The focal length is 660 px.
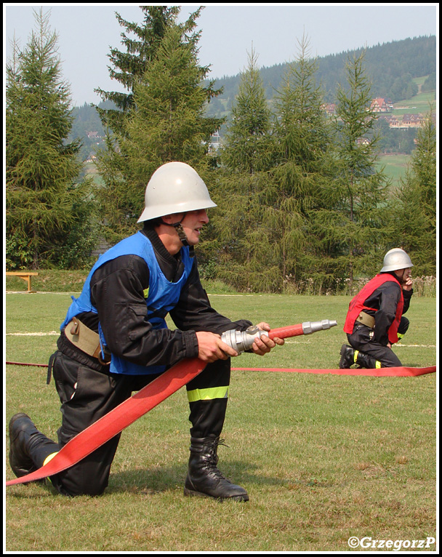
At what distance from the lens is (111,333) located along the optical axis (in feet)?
12.9

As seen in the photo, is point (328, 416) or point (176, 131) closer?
point (328, 416)

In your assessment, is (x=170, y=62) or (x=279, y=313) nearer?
(x=279, y=313)

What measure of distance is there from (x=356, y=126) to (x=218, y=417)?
28.0 m

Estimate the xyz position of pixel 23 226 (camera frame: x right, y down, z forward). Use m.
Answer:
(-10.10, -2.66, 33.78)

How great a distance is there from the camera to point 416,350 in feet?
36.7

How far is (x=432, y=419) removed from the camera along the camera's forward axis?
6.15 meters

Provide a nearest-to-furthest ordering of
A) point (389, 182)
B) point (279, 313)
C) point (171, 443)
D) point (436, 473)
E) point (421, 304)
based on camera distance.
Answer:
point (436, 473), point (171, 443), point (279, 313), point (421, 304), point (389, 182)

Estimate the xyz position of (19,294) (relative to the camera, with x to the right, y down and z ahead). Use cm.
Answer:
(-772, 63, 2527)

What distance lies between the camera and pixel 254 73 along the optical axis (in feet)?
105

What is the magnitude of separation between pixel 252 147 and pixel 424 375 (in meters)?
25.6

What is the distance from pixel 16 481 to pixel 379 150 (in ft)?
94.6

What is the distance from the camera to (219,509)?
384 centimetres

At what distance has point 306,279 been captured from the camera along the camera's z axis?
32.2 meters

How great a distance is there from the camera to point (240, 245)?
110 feet

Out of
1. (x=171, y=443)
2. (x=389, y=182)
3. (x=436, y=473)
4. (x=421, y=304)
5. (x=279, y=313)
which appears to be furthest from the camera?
(x=389, y=182)

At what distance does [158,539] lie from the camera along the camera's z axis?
3.35 meters

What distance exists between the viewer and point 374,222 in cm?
3116

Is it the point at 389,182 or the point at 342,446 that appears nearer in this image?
the point at 342,446

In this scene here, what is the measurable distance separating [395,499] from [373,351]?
17.3ft

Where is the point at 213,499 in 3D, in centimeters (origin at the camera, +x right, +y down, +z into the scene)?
(-5, 135, 405)

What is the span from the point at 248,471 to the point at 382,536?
138 cm

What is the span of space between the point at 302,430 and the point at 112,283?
2.58 m
